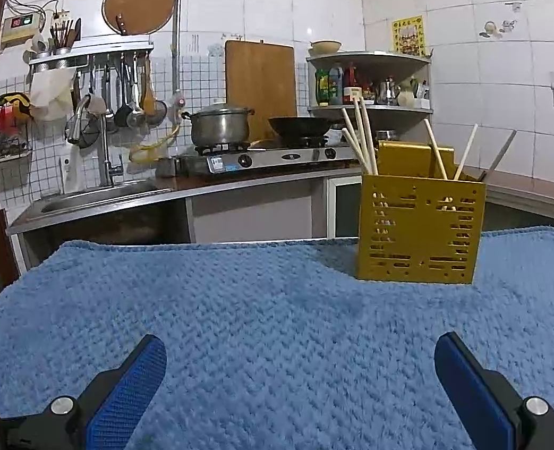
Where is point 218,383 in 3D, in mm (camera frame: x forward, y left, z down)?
(229, 47, 121)

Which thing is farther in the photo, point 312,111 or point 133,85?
point 312,111

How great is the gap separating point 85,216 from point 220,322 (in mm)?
788

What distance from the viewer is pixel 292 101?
183.6 cm

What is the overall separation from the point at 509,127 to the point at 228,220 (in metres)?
1.50

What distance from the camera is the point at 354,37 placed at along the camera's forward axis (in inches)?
79.17

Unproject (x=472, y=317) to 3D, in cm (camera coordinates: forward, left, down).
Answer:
(28.7, -20.2, 9.4)

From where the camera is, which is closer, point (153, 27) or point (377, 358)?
point (377, 358)

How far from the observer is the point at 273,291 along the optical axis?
37.3 centimetres

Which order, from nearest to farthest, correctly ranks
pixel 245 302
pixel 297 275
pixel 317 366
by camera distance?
pixel 317 366, pixel 245 302, pixel 297 275

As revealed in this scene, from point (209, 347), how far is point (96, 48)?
4.809 ft

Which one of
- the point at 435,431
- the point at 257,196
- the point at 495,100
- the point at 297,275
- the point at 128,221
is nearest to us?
the point at 435,431

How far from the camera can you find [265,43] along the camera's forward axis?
168.1 cm

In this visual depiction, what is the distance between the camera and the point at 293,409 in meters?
0.20

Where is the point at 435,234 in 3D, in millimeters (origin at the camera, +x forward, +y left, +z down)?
(357, -187, 9)

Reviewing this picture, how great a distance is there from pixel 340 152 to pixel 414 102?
69.3 centimetres

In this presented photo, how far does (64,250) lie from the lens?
495mm

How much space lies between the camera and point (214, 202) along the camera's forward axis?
3.832ft

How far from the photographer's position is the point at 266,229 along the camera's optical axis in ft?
4.38

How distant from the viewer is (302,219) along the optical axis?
4.675 ft

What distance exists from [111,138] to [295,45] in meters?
1.19

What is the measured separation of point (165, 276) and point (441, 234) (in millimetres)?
353
